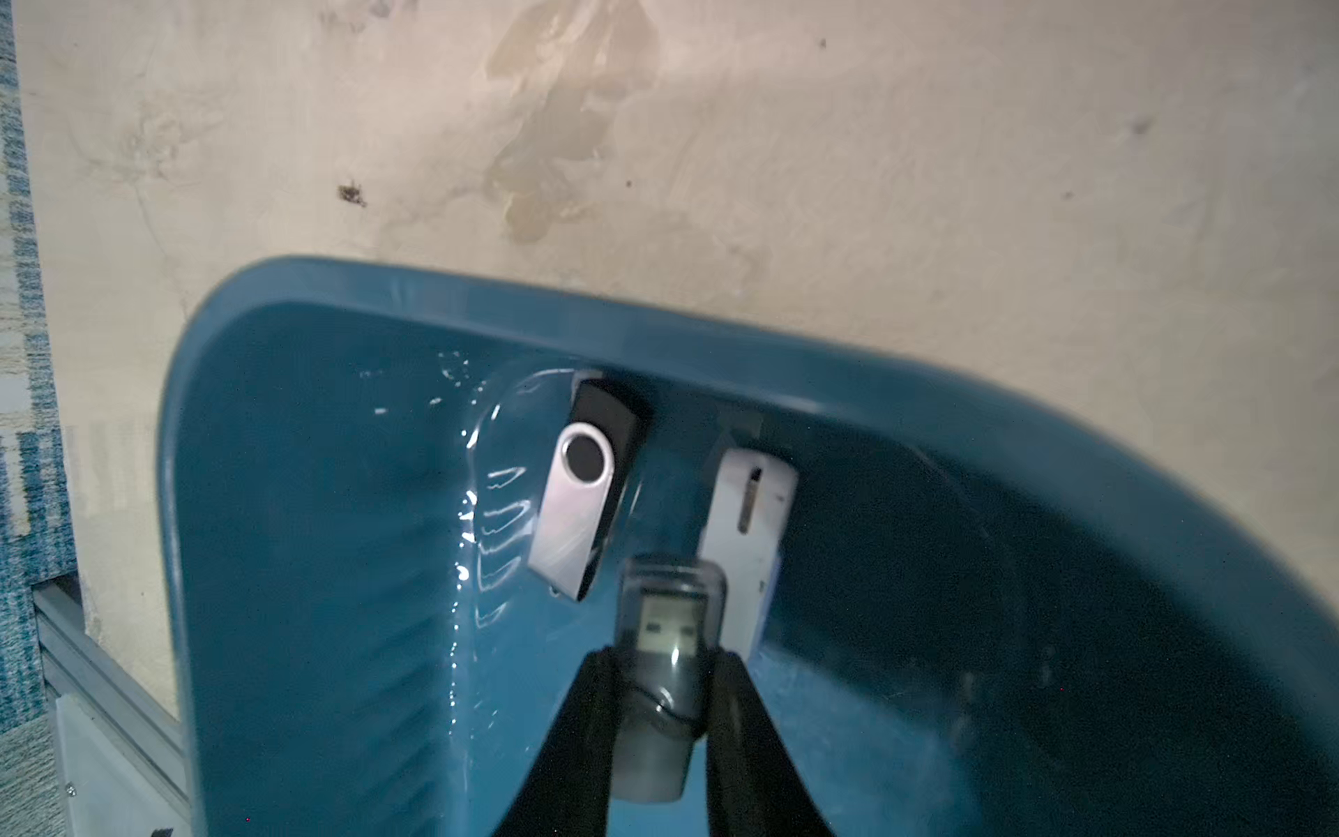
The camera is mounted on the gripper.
Looking at the dark flash drive at column 602, row 434, how wide is it?
18 millimetres
What's the end-to-end length of the dark flash drive at column 602, row 434?
50 millimetres
Tell me how far into the scene the dark flash drive at column 602, row 434 sits, measured from the camera.
110 millimetres
